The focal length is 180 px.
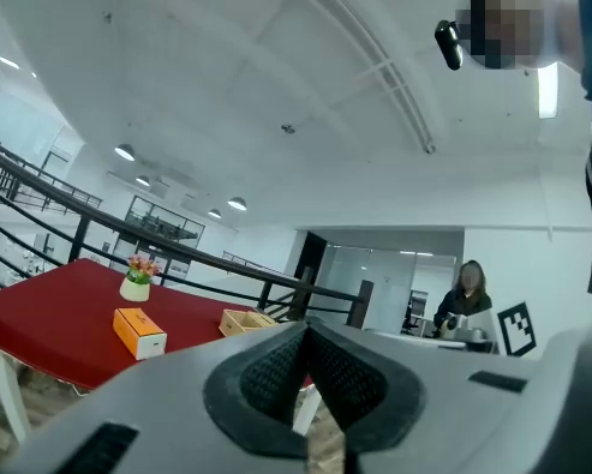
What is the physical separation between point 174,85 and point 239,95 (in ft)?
5.24

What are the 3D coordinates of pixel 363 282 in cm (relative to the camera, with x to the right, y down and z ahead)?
(105.3, 72.7, 270.3)

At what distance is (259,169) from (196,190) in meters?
3.40

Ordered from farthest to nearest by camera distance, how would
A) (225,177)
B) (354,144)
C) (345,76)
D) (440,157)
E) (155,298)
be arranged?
1. (225,177)
2. (354,144)
3. (440,157)
4. (345,76)
5. (155,298)

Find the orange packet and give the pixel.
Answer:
[141,333]

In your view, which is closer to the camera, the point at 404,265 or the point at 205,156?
the point at 404,265

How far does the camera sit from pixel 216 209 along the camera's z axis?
22.959ft

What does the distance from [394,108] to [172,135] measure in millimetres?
5766

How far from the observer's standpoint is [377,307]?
4133 mm

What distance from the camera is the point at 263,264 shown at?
17.786 feet

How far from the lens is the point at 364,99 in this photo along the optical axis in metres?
2.18

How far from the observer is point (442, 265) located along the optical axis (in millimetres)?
3562

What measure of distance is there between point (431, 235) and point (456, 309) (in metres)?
2.57

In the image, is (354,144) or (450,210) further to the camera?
(354,144)

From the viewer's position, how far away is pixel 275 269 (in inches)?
194.09

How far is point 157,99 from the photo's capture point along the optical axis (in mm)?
3110

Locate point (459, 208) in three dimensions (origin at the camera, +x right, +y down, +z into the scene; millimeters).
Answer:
(2150, -366, 1863)

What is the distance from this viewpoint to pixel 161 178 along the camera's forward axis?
593.4 cm
